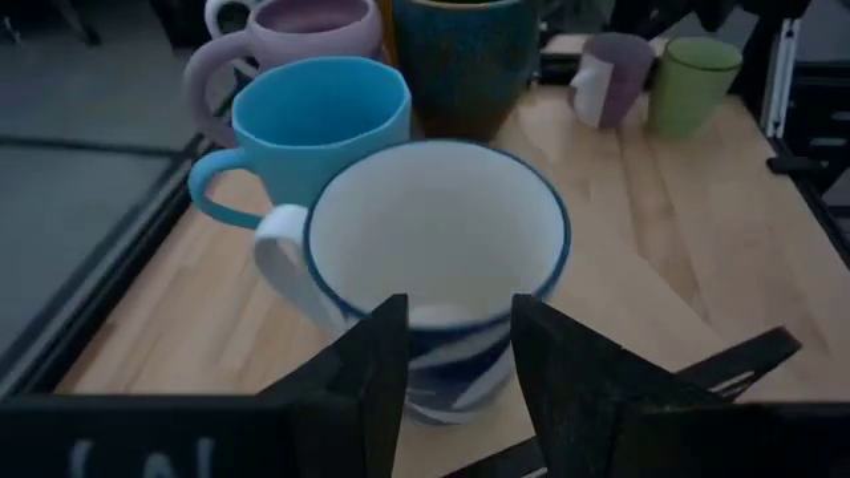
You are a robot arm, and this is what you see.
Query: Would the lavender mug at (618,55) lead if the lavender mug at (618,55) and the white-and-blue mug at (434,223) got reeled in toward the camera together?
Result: no
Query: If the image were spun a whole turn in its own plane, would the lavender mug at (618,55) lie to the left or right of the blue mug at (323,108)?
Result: right
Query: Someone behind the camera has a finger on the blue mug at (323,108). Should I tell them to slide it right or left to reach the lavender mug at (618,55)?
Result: right
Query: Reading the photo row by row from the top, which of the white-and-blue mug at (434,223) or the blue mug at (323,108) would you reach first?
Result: the blue mug
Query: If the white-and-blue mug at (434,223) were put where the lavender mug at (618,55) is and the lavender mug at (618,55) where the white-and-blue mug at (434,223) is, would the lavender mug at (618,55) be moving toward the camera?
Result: yes
